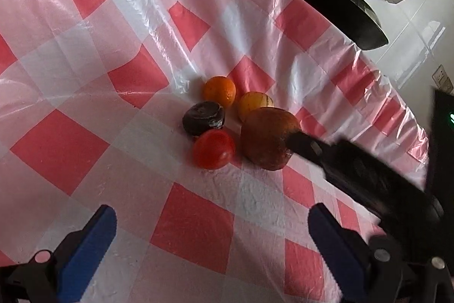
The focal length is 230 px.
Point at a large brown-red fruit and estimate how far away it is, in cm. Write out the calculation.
Position in the image: (267, 136)
Endpoints: (256, 165), (278, 107)
Apparent size = sqrt((278 - 256)^2 + (165 - 107)^2) = 62 px
Actual size ≈ 6.2 cm
Distance from the camera = focal length * actual size / apparent size = 230 * 6.2 / 62 = 23.0 cm
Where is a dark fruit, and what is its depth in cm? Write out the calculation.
Position in the image: (203, 118)
Endpoints: (182, 125), (224, 110)
Apparent size = sqrt((224 - 182)^2 + (125 - 110)^2) = 45 px
Actual size ≈ 4.3 cm
Distance from the camera = focal length * actual size / apparent size = 230 * 4.3 / 45 = 22.0 cm
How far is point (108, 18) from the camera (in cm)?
15.8
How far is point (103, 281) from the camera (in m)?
0.098
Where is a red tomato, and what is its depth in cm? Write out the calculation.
Position in the image: (212, 149)
Endpoints: (191, 150), (235, 149)
Apparent size = sqrt((235 - 191)^2 + (150 - 149)^2) = 44 px
Actual size ≈ 3.8 cm
Distance from the camera = focal length * actual size / apparent size = 230 * 3.8 / 44 = 19.9 cm
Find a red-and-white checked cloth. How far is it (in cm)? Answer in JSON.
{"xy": [62, 142], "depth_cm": 14.0}
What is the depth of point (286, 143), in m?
0.183
